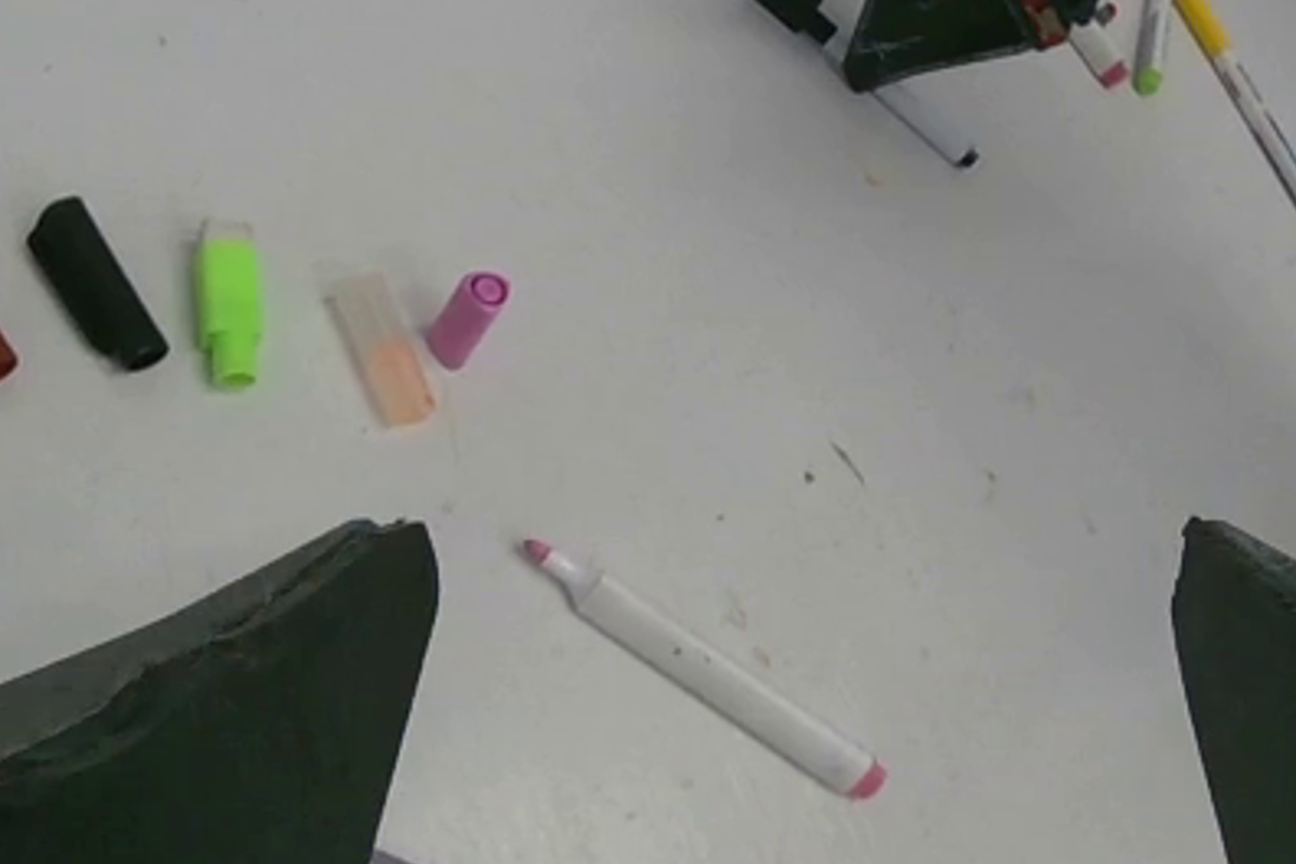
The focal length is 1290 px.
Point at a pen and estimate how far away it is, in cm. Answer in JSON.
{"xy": [620, 613], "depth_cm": 31.8}
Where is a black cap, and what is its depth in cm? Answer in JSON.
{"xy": [67, 243], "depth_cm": 28.4}
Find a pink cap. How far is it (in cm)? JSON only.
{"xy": [476, 302], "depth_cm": 31.2}
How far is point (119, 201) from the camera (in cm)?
30.5
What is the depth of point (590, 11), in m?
0.420
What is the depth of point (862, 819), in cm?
33.5
